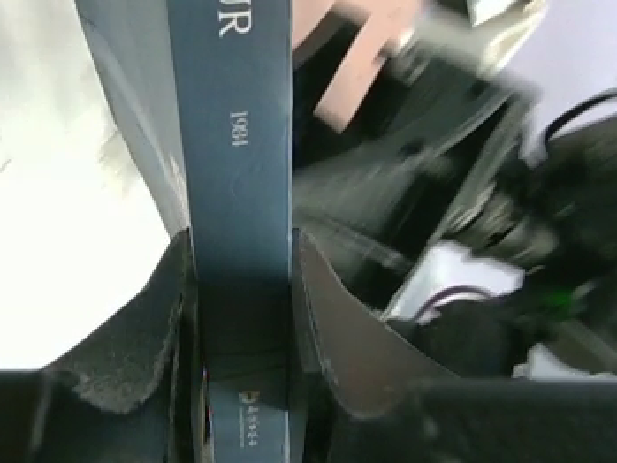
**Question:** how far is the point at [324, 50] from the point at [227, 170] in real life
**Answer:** 248 mm

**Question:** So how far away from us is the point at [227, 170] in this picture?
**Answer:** 95 mm

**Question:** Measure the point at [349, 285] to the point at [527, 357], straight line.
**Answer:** 272 mm

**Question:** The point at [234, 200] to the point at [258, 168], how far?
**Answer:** 6 mm

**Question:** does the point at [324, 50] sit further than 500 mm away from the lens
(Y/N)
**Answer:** N

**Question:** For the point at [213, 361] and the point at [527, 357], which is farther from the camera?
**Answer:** The point at [527, 357]

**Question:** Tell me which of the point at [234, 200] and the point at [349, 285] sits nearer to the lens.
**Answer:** The point at [234, 200]

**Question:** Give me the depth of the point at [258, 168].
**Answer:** 96 mm

